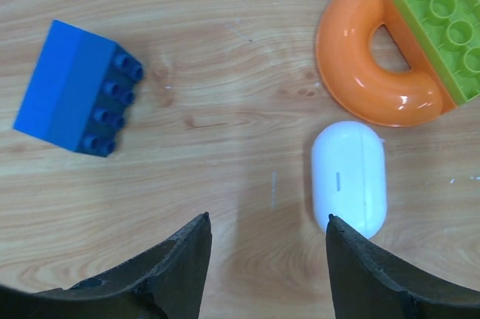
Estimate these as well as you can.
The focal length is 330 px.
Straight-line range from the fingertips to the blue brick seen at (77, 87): 5.0 inches.
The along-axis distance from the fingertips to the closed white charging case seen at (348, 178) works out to 1.2 inches.
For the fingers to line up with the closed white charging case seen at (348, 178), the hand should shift 1.6 inches to the right.
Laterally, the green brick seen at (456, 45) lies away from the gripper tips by 3.7 inches to the right.
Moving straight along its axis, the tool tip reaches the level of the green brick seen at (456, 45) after 3.0 inches.
